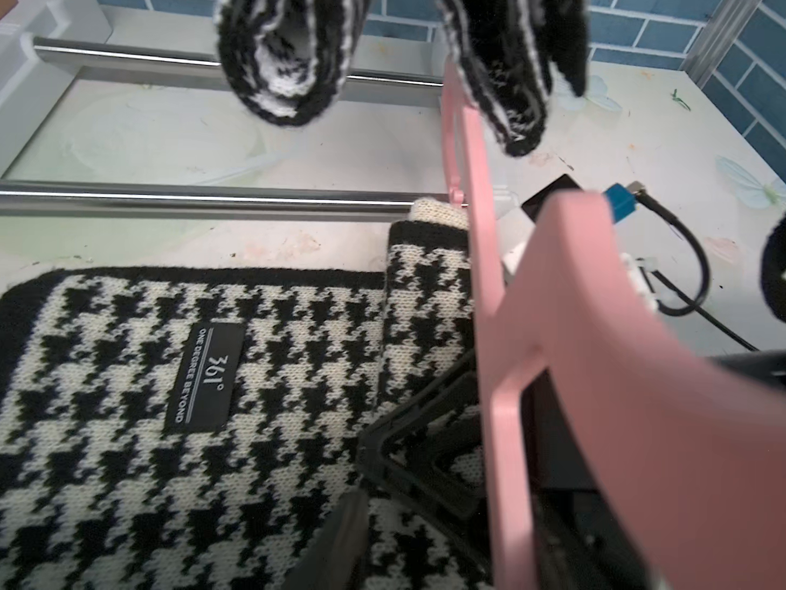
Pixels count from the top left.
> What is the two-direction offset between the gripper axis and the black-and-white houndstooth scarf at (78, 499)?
165 millimetres to the left, 66 millimetres down
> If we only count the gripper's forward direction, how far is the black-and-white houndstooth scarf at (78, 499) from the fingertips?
41 millimetres
